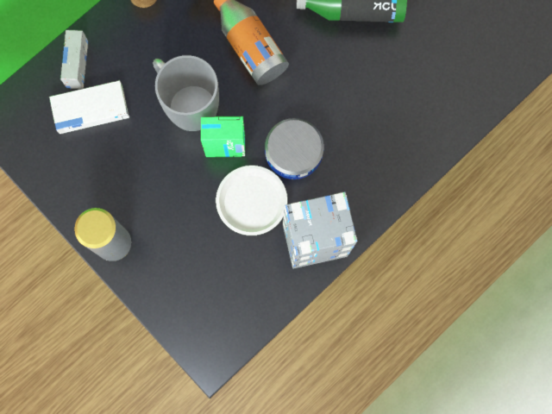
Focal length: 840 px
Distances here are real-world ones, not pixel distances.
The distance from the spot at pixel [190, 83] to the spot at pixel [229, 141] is 14.4 cm.
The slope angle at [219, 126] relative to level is 0°.
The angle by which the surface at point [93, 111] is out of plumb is 90°.
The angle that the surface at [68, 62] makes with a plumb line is 90°.
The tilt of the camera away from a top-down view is 11°.
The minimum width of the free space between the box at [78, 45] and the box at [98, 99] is 0.8 cm.
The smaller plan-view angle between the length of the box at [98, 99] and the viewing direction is 75°.
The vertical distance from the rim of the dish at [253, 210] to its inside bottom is 1.6 cm.
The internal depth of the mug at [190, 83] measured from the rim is 10.0 cm.
